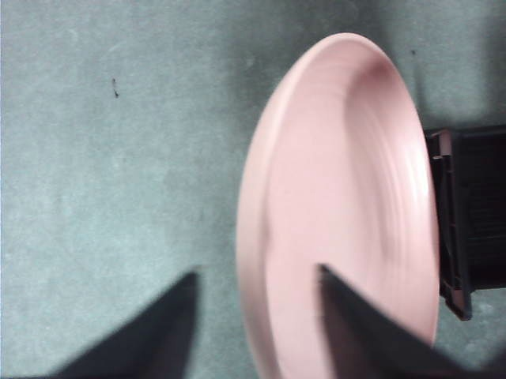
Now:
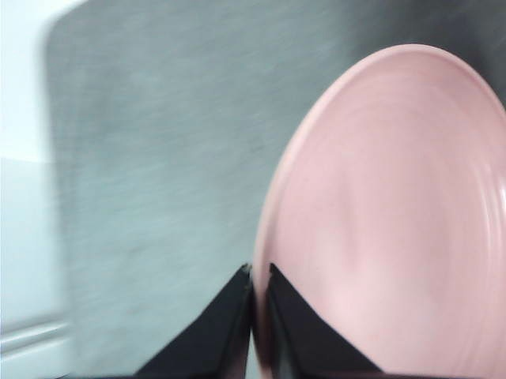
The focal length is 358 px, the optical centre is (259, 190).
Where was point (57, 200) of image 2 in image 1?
out of view
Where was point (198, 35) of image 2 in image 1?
out of view
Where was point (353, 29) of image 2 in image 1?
out of view
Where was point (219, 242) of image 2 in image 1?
[58, 216]
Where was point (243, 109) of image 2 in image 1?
[96, 36]
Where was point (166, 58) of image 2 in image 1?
out of view
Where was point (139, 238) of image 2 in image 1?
out of view
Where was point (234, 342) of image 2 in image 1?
on the gripper
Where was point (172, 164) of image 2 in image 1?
out of view
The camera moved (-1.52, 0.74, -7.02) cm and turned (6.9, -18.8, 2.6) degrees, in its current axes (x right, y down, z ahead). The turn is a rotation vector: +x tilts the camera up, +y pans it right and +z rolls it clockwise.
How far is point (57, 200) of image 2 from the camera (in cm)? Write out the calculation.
Match in image 1: out of view, so can't triangulate
Depth by eye ~ 53.6 cm
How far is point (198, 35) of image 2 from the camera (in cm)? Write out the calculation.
Match in image 1: out of view, so can't triangulate
Depth by eye ~ 44.2 cm
